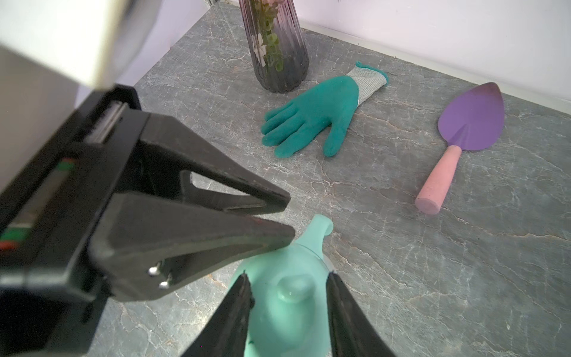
tool tip to the glove, in tool frame
Answer: 6.2 cm right, 3.3 cm up and 28.3 cm forward, relative to the hand.
